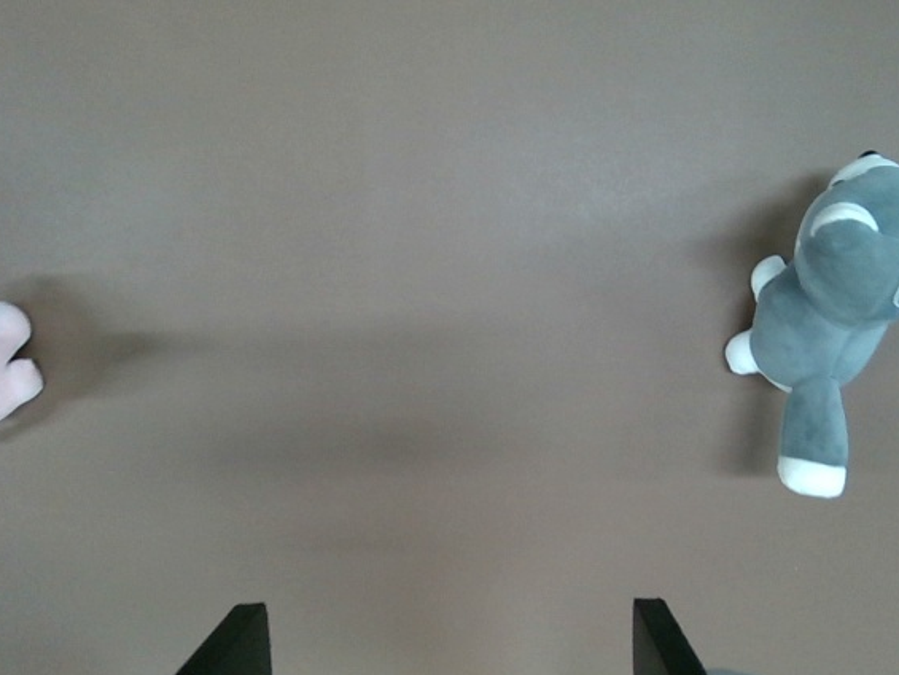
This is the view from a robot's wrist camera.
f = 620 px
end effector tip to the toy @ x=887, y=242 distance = 41 centimeters
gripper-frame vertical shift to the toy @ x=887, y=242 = up: 13 centimeters
